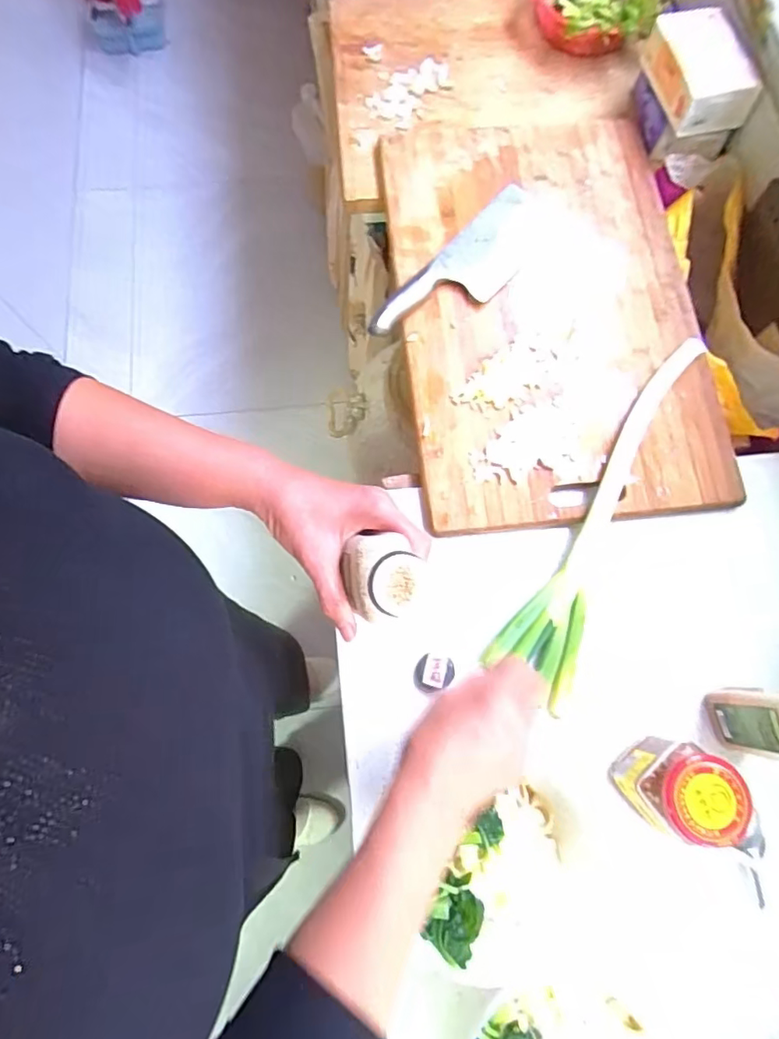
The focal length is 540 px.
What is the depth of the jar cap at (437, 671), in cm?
56.5
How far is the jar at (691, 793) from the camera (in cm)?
49.5
